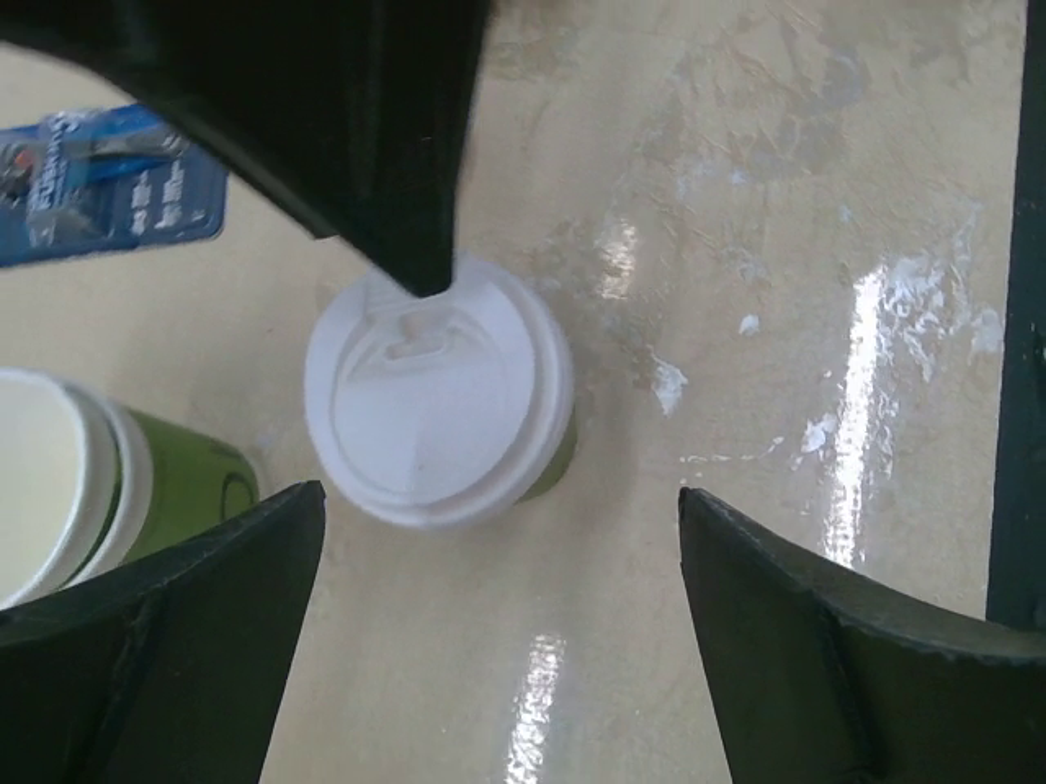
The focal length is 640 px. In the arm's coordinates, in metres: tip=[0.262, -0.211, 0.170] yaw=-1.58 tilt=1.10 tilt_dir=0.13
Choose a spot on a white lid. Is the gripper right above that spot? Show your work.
White lid: pixel (442, 396)
Going straight down, the gripper lands at: (594, 528)
Gap right in the picture: about -0.028 m
Gap up in the picture: about 0.035 m
Picture right, in the arm's axes = (cos(yaw), sin(yaw)) = (cos(-1.58), sin(-1.58)) = (-0.009, -1.000)
Picture up, in the arm's axes = (-sin(yaw), cos(yaw)) = (1.000, -0.009)
Move = gap right * picture right + gap up * picture up = -0.028 * (-0.009, -1.000) + 0.035 * (1.000, -0.009) = (0.035, 0.028) m
Goal = tip + move = (0.262, -0.211) + (0.035, 0.028) = (0.297, -0.183) m
Length of the move = sqrt(0.035^2 + 0.028^2) = 0.045 m
Lined up (within 0.02 m)? 0.045 >= 0.02, so no
